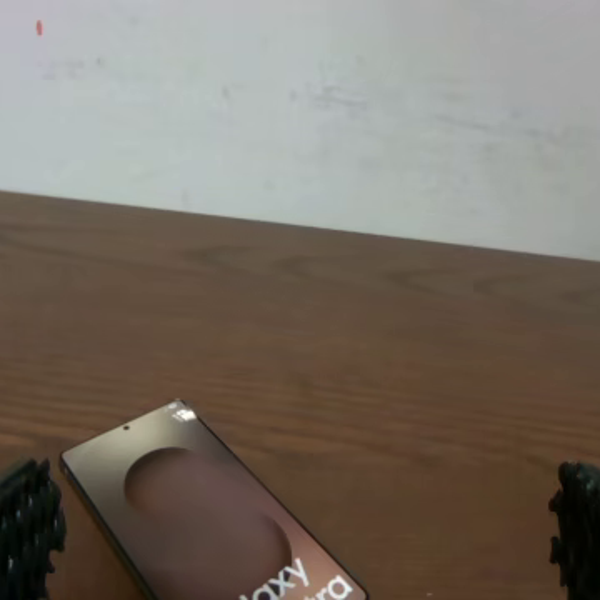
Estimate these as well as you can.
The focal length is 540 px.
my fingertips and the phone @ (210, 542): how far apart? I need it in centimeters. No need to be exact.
20 cm.
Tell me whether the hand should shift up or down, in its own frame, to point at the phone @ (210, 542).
Down.
